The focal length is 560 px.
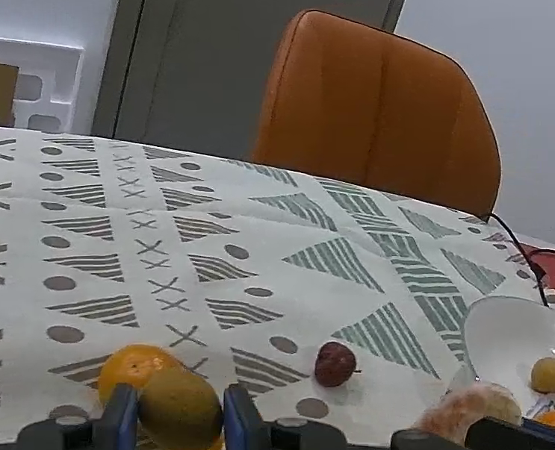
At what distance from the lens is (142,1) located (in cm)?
154.5

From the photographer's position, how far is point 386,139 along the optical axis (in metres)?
0.910

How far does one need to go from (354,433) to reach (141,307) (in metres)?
0.137

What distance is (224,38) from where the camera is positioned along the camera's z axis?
1.683 meters

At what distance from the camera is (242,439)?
0.106m

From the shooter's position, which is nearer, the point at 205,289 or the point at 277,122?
the point at 205,289

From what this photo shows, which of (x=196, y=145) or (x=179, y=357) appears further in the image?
(x=196, y=145)

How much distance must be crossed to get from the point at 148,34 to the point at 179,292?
4.787 feet

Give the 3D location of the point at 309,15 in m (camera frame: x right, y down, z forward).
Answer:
(0.056, -0.312, 0.791)

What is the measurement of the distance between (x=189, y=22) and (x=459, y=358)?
58.74 inches

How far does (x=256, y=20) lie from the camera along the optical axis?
1683 millimetres

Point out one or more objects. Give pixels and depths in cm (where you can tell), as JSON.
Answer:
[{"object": "green-brown kiwi", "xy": [182, 410]}, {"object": "dark red fruit", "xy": [335, 363], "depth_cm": 30.2}, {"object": "large orange", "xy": [131, 369]}]

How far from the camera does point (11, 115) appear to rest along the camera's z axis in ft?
5.006

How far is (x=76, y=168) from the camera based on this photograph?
43.3cm

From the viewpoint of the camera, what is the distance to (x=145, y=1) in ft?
5.080

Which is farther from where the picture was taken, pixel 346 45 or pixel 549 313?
pixel 346 45

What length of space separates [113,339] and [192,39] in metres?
1.531

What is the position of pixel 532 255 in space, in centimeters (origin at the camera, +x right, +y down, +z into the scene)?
(32.5, 3.3, 65.1)
